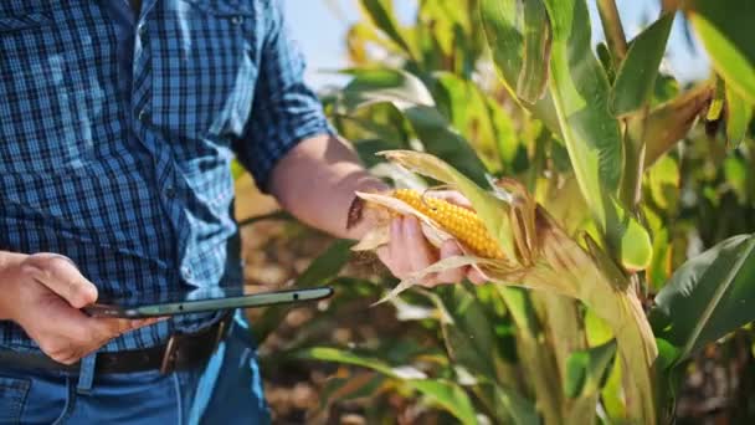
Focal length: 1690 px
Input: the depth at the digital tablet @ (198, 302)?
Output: Around 162.5 centimetres.
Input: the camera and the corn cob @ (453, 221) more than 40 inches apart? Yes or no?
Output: yes
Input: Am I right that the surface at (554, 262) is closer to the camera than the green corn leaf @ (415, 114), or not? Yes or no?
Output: yes
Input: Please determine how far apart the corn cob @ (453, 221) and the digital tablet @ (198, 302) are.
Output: roughly 26.2 centimetres
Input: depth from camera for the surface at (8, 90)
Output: 176.8 centimetres, roughly.
